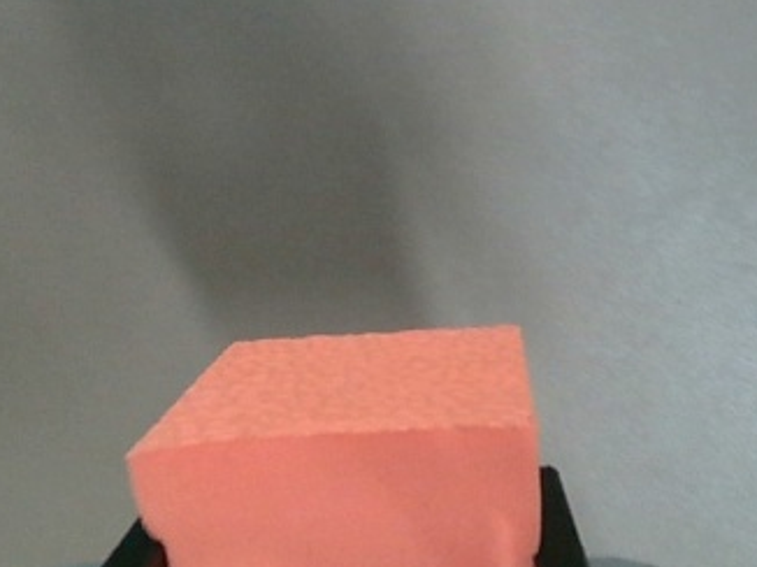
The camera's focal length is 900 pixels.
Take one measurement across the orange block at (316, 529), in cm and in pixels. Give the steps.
Actual size ≈ 5.7 cm
Opposite edges: (149, 529), (537, 529)
Size in the image = 537 − 149 = 388 px
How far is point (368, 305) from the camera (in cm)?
28.7
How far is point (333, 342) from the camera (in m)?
0.172
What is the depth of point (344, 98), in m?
0.284
